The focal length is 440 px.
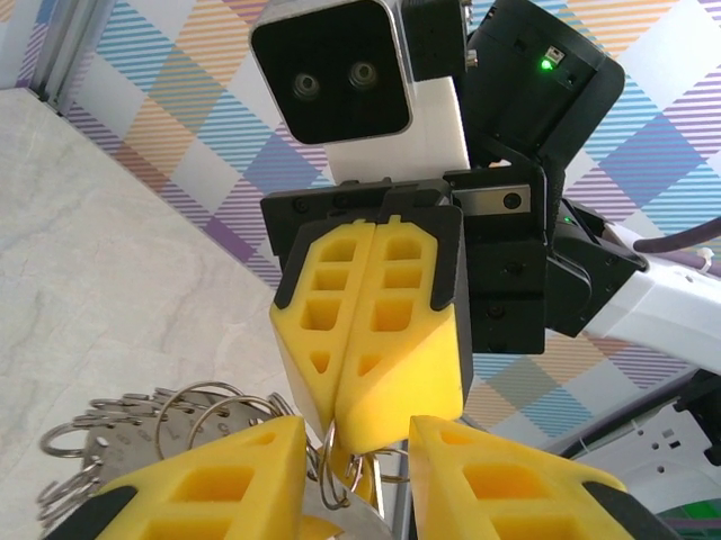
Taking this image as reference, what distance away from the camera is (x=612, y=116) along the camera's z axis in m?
0.545

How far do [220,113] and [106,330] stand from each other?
13.75 inches

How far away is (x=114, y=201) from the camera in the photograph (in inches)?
22.28

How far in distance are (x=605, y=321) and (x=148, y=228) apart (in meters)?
0.533

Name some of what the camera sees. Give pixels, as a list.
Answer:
- keyring (116, 415)

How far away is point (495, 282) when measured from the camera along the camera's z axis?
0.160 m

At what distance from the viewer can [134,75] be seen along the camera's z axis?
2.071 feet

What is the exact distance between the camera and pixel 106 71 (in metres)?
0.635

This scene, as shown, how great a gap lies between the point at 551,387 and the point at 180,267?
61.8cm

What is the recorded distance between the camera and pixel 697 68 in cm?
50.6

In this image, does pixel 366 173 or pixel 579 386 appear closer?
pixel 366 173

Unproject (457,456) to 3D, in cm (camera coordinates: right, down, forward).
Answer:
(1.7, 3.0, 7.2)

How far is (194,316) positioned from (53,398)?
18.1 cm

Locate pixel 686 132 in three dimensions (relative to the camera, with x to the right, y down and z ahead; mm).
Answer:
(409, -172, 538)

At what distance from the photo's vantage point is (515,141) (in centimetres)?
20.0

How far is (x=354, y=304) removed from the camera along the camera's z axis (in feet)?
0.382

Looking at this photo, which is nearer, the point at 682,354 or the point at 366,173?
the point at 366,173

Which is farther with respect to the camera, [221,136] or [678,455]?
[221,136]
